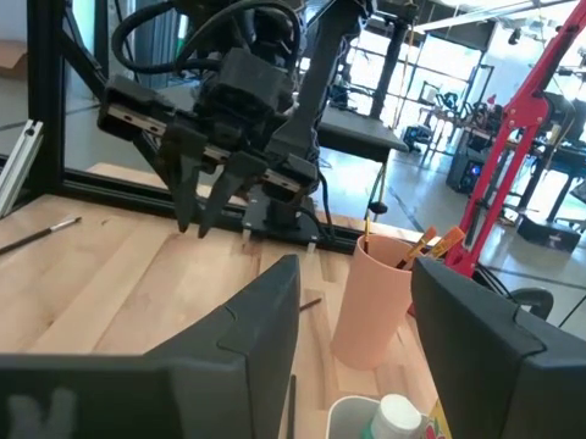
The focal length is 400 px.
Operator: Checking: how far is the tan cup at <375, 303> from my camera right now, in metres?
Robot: I'd say 0.388 metres.
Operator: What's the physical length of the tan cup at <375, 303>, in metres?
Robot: It measures roughly 0.144 metres.
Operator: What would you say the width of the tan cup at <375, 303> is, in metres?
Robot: Around 0.063 metres across.
